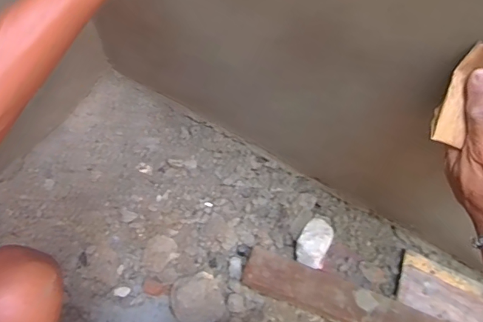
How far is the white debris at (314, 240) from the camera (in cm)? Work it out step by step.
Edges: (322, 217), (304, 265)
Physical span ≈ 8.8 cm
Span in the image = √((322 - 304)² + (265 - 217)²) = 51 px
Focal length ≈ 420 px
Distance = focal length × physical span / span in the image = 420 × 8.8 / 51 = 72.5 cm
